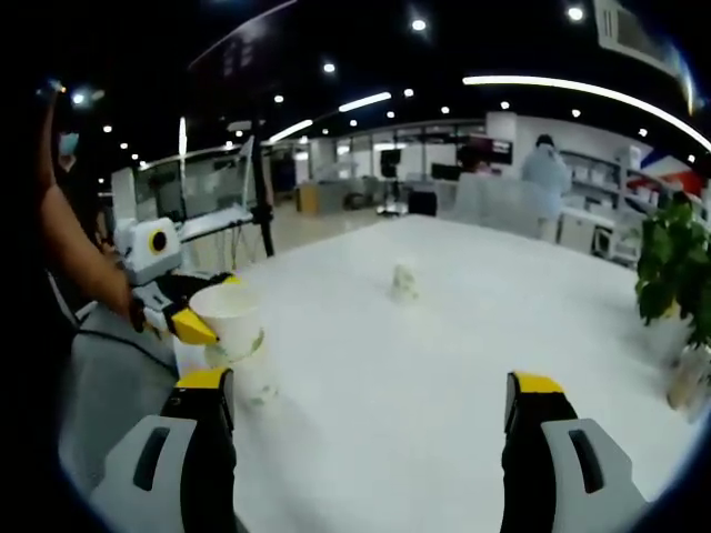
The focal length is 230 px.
Need the camera-distance difference: pixel [343, 150] minus pixel [467, 120]. In feet, please.
Answer: about 4.0 ft
Need the camera-distance difference: pixel [206, 185] minus pixel [447, 432]. In feet, please.
Answer: about 15.2 ft
Need the camera-distance difference: pixel [310, 114] minus pixel [298, 234]. In feet, please.
Answer: about 2.6 ft
From where this photo was taken, how far away is pixel [356, 288] (feet)?
Answer: about 1.7 ft
